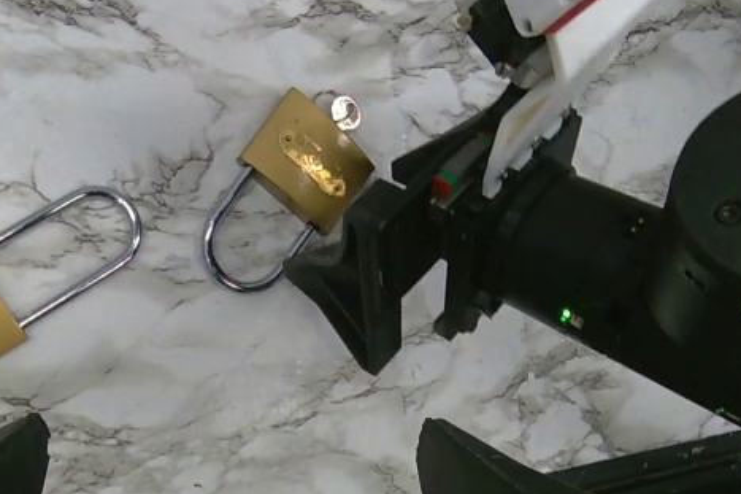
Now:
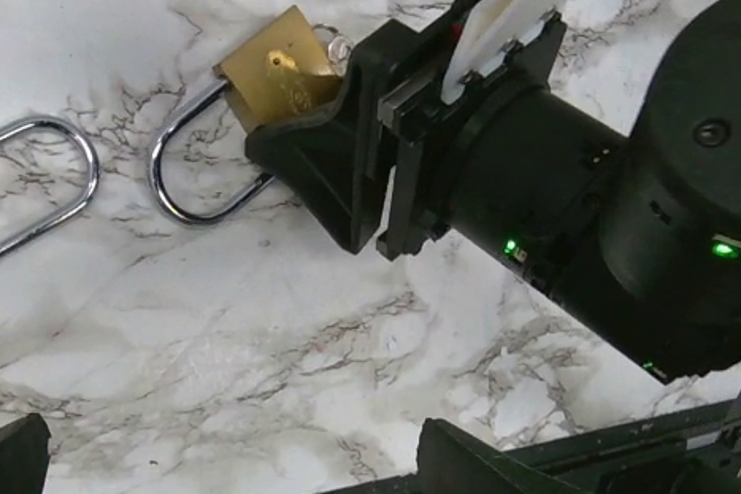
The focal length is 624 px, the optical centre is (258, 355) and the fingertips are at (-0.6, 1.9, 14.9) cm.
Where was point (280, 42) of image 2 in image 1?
[289, 120]
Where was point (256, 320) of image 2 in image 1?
[286, 353]
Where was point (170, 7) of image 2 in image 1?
[197, 89]
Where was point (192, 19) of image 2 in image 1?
[217, 97]
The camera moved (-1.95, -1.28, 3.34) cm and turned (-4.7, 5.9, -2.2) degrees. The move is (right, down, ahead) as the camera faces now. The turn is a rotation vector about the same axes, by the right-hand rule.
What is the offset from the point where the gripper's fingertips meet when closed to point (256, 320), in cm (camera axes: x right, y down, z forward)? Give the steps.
Same point in image 1: (286, 353)
Lens distortion: small
With the camera's turn undone = (286, 353) rotated by (4.7, -5.9, 2.2) degrees = (223, 301)
Parallax in x = 223 - 256 = -33 px
Pixels from centre = 223 - 258 = -35 px
Depth = (focal length × move right - pixels from centre × move ahead) / parallax = (624 × (-1.95) - (-35) × 3.34) / (-33) = (-1216.8 - (-116.9)) / (-33) = -1099.9 / (-33) = 33.3 cm
Right of the camera = (x - centre x) × depth / focal length = (256 - 258) × 33.3 / 624 = -0.1 cm
Down from the camera = (y - centre y) × depth / focal length = (320 - 355) × 33.3 / 624 = -1.9 cm
From the fingertips = (right, down, depth) - fingertips = (-0.1, -1.9, 33.3) - (-0.6, 1.9, 14.9) = (0.5, -3.8, 18.4) cm
Between the fingers? no
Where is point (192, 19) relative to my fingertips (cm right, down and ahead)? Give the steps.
Same point in image 1: (217, 97)
Lens distortion: small
With the camera's turn undone = (217, 97) rotated by (4.7, -5.9, 2.2) degrees = (160, 29)
Parallax in x = 160 - 192 = -32 px
Pixels from centre = 160 - 258 = -98 px
Depth = (focal length × move right - pixels from centre × move ahead) / parallax = (624 × (-1.95) - (-98) × 3.34) / (-32) = (-1216.8 - (-327.32)) / (-32) = -889.48 / (-32) = 27.8 cm
Right of the camera ≈ -3.0 cm
Down from the camera ≈ -15.1 cm
From the fingertips = (right, down, depth) - fingertips = (-3.0, -15.1, 27.8) - (-0.6, 1.9, 14.9) = (-2.4, -17.0, 12.9) cm
Between the fingers? no
